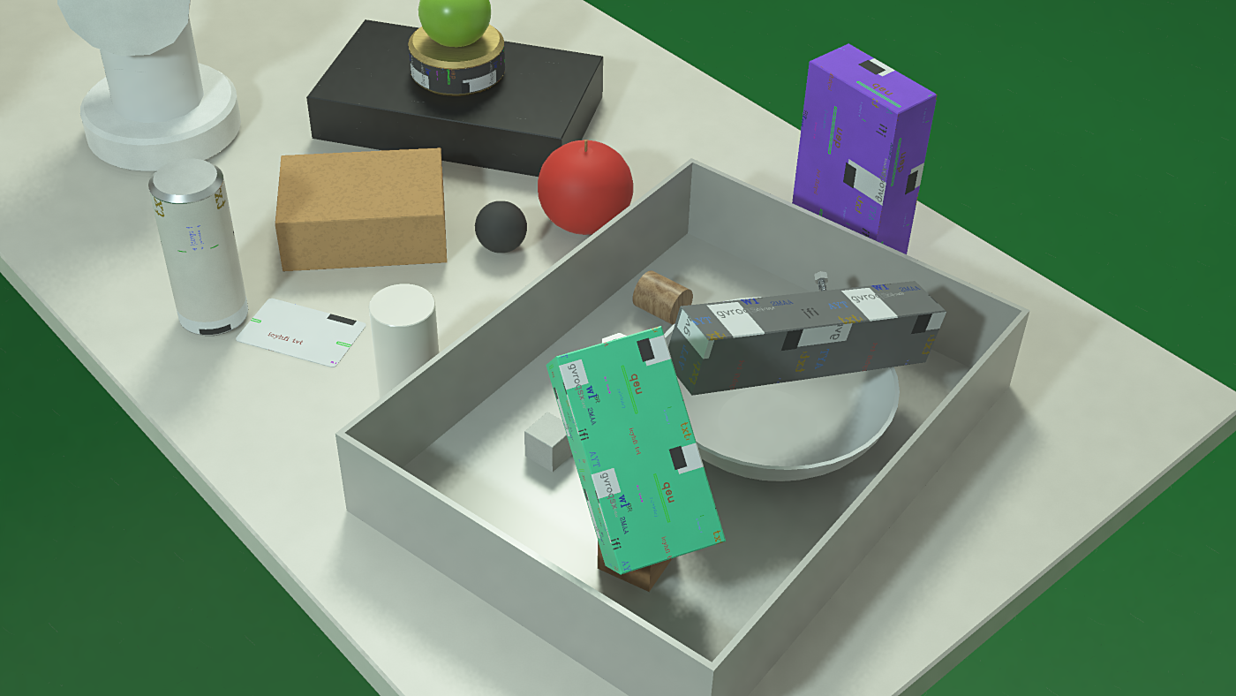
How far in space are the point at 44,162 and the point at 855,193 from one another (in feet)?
2.31

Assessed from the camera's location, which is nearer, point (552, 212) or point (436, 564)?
point (436, 564)

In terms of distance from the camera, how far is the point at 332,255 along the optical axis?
121.6cm

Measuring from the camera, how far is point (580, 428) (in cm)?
89.0

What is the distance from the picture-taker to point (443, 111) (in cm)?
131.8

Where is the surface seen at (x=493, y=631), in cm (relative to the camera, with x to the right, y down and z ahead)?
(-7.9, 18.0, 96.1)

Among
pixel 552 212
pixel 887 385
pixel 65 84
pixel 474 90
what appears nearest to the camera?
pixel 887 385

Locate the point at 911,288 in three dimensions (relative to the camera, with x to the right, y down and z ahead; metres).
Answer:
(0.209, -0.042, 1.076)

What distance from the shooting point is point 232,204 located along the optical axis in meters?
1.29

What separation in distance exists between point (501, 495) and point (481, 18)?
46.6 centimetres

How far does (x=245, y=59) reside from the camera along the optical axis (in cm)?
145.8

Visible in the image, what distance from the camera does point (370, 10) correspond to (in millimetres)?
1533

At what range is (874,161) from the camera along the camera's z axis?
1.16 meters

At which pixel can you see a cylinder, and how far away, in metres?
[660, 296], 1.164 metres

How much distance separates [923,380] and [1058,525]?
0.518 ft

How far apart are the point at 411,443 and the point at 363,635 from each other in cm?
15.3

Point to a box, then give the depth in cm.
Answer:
[464, 126], 130.9 cm

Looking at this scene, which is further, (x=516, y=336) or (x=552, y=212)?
(x=552, y=212)

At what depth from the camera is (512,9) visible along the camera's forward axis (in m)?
1.54
